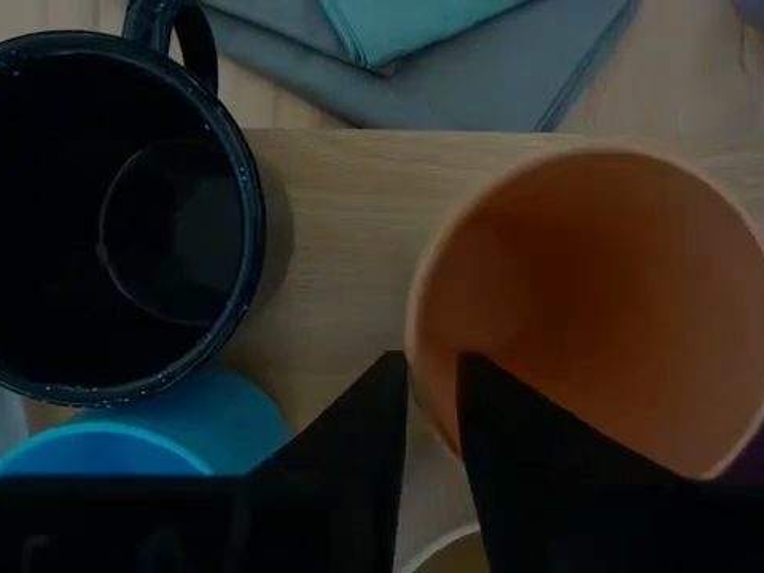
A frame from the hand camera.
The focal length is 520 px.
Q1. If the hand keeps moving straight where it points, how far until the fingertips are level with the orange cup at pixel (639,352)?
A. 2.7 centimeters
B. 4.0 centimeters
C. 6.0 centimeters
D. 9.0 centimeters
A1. A

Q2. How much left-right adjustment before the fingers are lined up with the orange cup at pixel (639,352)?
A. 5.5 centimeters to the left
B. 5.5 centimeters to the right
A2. B

